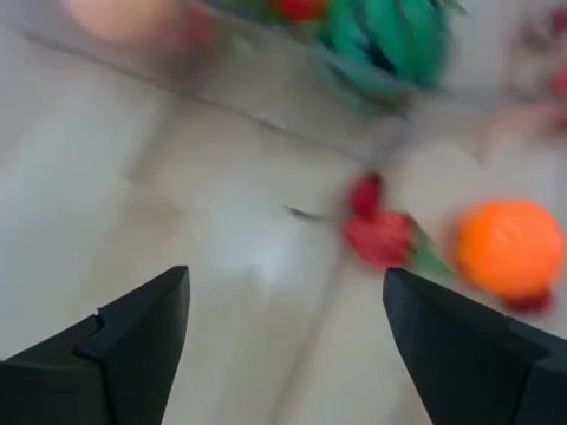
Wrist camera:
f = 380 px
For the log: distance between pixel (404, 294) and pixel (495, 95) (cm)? 20.6 cm
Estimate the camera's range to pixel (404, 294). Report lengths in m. 0.096 m
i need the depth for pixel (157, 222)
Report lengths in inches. 7.0 in
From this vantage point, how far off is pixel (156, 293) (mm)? 83 mm
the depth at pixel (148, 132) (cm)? 18.3 cm
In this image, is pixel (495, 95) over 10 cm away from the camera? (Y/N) Y
